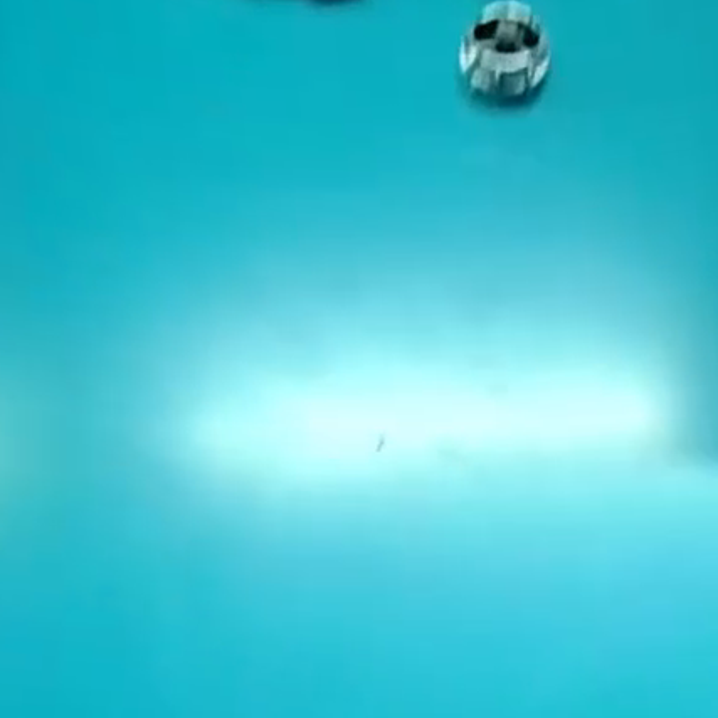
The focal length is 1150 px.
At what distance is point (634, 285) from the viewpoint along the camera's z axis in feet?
1.620

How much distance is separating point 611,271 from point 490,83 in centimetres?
17.8

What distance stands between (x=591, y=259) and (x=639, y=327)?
0.041 meters

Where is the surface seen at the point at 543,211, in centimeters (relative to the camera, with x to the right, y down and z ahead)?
(7.8, -6.2, 48.4)

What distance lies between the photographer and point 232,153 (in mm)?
467

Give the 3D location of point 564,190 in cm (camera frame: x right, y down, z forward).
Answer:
(8.5, -7.0, 47.6)

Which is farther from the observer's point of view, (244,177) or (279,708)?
(279,708)

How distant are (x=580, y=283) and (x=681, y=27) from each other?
0.446ft

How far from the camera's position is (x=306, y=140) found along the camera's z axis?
475 millimetres

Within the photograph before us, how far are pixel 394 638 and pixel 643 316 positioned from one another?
21.2cm

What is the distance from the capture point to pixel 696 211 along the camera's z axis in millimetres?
466

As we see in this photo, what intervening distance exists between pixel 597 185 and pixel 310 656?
27.1 centimetres

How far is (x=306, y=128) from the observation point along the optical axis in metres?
0.471

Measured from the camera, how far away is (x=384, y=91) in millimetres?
460

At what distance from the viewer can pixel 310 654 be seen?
570mm

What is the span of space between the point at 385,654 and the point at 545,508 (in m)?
0.112

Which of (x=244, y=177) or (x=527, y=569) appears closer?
(x=244, y=177)

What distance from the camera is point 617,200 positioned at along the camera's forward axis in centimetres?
47.4

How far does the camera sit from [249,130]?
46.5 centimetres

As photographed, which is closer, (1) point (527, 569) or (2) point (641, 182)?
(2) point (641, 182)

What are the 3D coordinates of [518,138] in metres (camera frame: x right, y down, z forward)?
(0.064, -0.088, 0.462)
